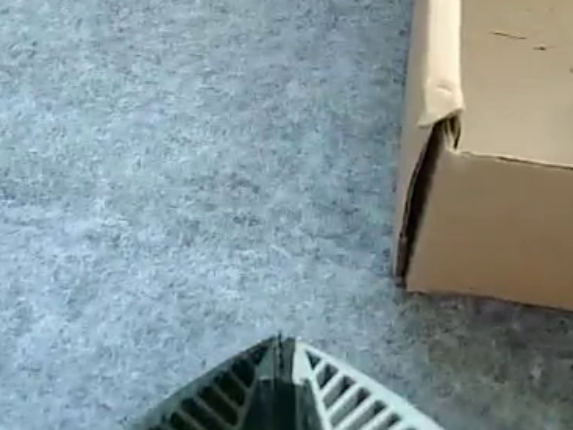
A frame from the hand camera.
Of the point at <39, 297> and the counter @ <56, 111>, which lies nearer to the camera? The point at <39, 297>
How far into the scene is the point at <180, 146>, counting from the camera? 18.8 cm
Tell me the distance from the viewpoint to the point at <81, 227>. 17.7 cm
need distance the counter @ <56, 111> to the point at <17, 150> 1.5 cm
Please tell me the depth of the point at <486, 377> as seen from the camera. 15.2 cm
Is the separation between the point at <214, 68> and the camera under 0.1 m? No
